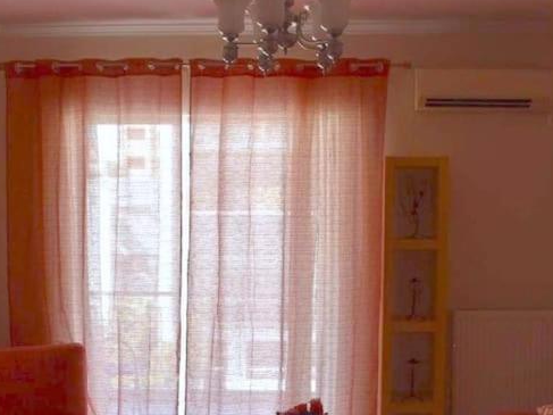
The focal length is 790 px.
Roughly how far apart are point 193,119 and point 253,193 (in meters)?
0.54

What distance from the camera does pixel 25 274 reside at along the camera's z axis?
4550mm

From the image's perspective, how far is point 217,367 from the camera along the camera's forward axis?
4490 millimetres

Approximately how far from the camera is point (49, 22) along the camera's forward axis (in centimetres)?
463

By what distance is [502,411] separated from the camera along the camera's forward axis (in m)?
4.49

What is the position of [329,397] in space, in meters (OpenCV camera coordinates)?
(0.31, 1.09, 4.47)

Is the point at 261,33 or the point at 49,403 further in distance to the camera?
the point at 49,403

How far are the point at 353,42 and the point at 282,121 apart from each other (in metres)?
0.63

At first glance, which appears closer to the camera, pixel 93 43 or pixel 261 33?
pixel 261 33

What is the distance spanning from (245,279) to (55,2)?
1800mm

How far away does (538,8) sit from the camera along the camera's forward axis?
4253 mm

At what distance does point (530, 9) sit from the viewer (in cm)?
428

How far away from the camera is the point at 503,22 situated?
4.52m

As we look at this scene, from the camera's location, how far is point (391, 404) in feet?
14.2

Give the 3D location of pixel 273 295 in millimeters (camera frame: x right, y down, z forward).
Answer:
(-19, 503, 4481)

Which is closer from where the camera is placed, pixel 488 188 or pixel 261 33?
pixel 261 33

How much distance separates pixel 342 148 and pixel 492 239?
1044mm

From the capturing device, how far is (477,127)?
4603mm

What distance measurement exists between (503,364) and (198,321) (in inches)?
70.1

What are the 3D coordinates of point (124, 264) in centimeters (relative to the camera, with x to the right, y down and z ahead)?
(-88, 33, 453)

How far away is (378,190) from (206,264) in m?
1.07
